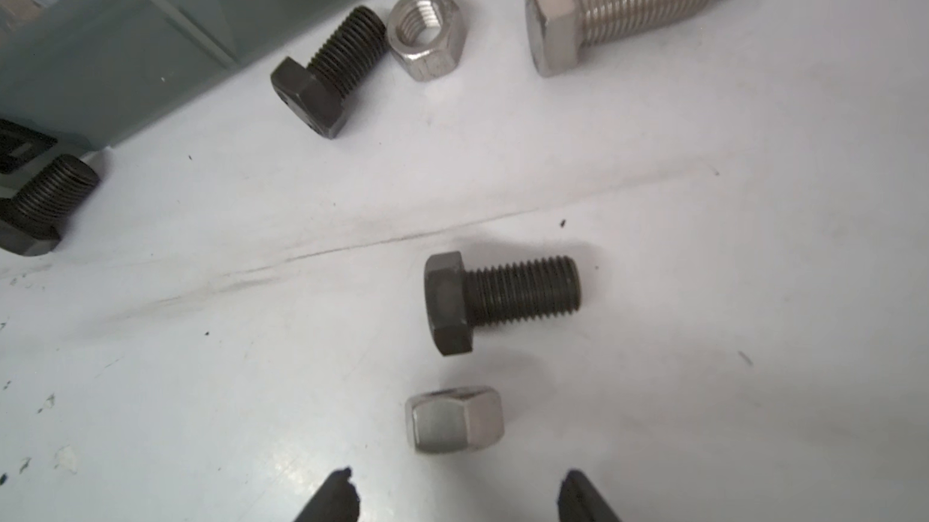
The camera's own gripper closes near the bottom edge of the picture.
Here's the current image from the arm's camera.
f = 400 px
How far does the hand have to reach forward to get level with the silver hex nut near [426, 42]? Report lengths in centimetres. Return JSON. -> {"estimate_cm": 9.8}
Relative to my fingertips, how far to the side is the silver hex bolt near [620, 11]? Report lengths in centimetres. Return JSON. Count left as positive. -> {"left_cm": -4.8}
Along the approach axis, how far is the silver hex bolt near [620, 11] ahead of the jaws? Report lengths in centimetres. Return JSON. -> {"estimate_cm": 6.6}
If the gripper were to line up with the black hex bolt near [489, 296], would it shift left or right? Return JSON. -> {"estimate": "right"}
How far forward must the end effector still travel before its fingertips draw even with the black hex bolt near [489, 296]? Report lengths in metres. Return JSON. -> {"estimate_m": 0.028}
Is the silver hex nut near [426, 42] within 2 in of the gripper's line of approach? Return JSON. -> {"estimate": false}
